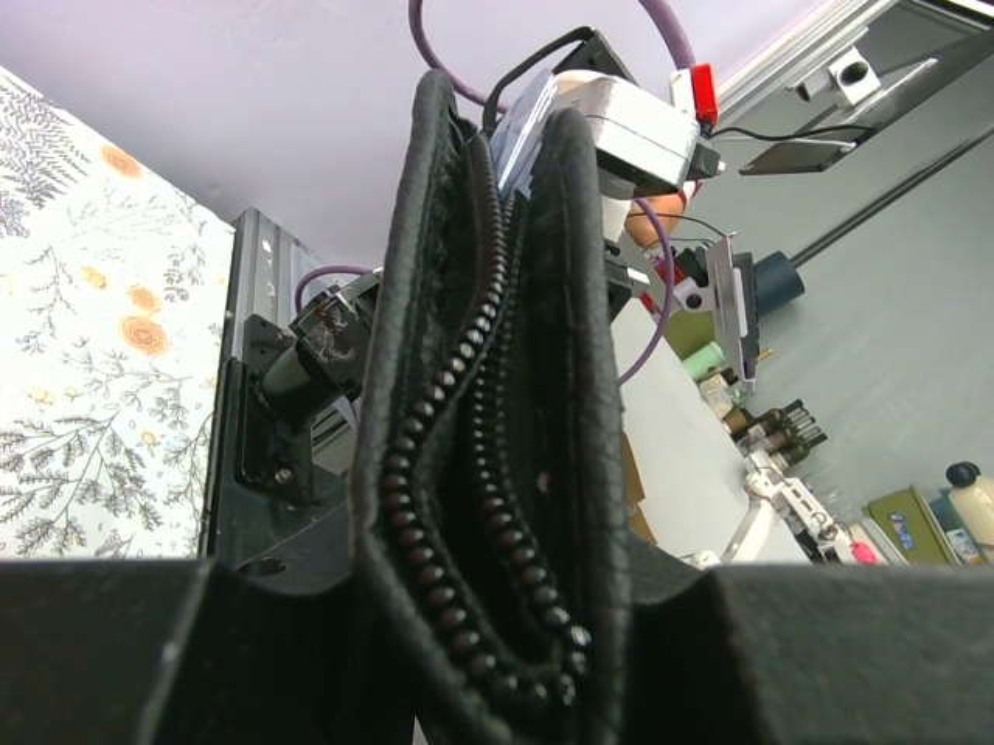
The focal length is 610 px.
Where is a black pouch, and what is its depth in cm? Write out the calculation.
Location: (494, 551)
Edges: (362, 414), (620, 404)
Size in pixels = √((620 − 362)² + (414 − 404)²) = 258 px
True size ≈ 2.9 cm
Depth = focal length × true size ÷ size in pixels = 610 × 2.9 ÷ 258 = 6.9 cm
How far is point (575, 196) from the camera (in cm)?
8.1
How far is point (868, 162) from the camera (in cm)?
292.6
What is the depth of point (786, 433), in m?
2.410
